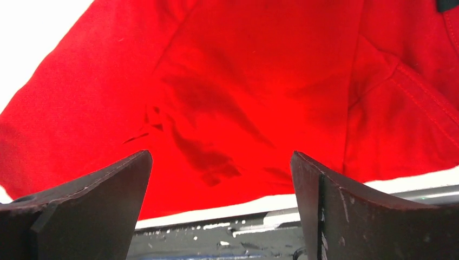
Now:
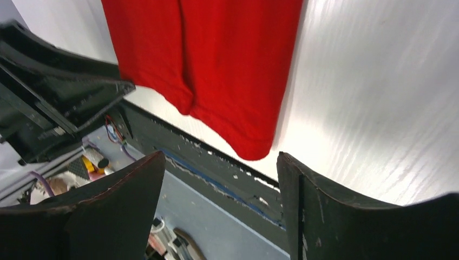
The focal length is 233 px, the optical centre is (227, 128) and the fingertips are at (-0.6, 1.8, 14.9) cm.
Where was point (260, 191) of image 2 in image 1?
[218, 235]
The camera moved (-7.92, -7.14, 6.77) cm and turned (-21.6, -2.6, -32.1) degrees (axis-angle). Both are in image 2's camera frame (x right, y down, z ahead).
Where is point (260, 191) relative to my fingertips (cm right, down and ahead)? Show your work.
Match in image 1: (218, 235)
Lens distortion: small
With the camera's turn undone = (218, 235) rotated by (21.6, 2.6, 32.1) degrees = (201, 128)
Disparity in y = 128 − 191 = -63 px
Pixels from centre = 128 − 128 = 0 px
Depth = (focal length × move down − pixels from centre × move ahead) / disparity = (233 × (-7.14) − 0 × 6.77) / (-63) = (-1663.62 − 0) / (-63) = -1663.62 / (-63) = 26.4 cm
Right of the camera = (x − centre x) × depth / focal length = (260 − 227) × 26.4 / 233 = 3.7 cm
Down from the camera = (y − centre y) × depth / focal length = (191 − 128) × 26.4 / 233 = 7.1 cm
Offset = (right, down, depth) − fingertips = (3.7, 7.1, 26.4) − (-0.6, 1.8, 14.9) = (4.3, 5.3, 11.5) cm
Would the fingertips close on that exact spot? no
